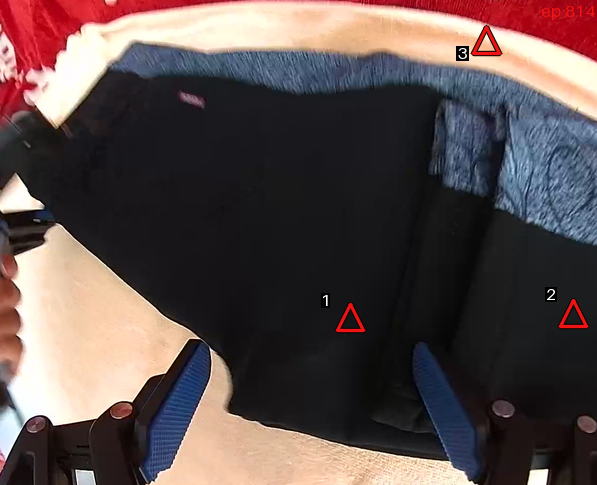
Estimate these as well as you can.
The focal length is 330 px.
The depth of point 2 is 3.9 inches.
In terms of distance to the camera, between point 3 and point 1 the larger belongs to point 3.
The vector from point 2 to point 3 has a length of 6.6 inches.
